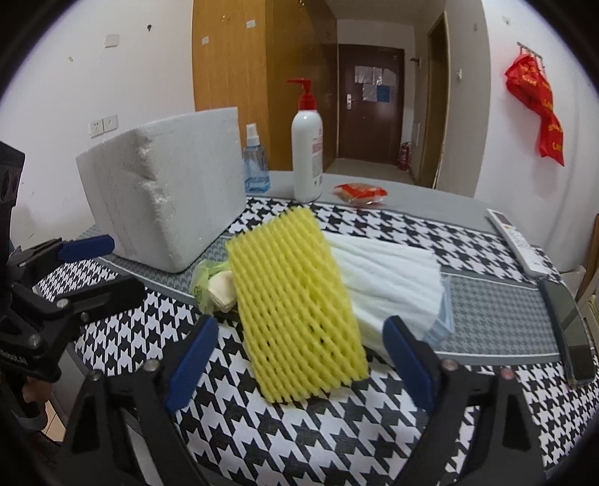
distant one of the surface at 391,131, the surface at 283,106 ... the surface at 391,131
the surface at 334,354 distance to camera ... 11.5 cm
camera range to the surface at 329,113 ... 270.2 cm
viewer distance to the surface at 283,244 ... 13.9 cm
depth reading for the surface at 250,87 ... 111.7 cm
the surface at 462,183 range from camera ... 114.7 cm
dist the surface at 283,106 to the surface at 283,244 ... 160.3 cm
